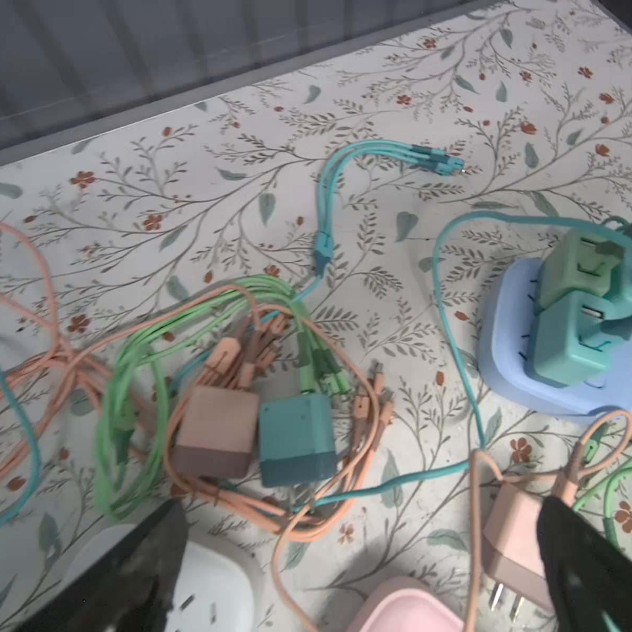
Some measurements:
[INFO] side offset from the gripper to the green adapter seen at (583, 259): 13.1 cm to the right
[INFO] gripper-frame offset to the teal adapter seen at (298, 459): 3.3 cm to the left, 7.1 cm down, 8.4 cm forward
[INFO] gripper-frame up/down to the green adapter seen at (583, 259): 2.2 cm up
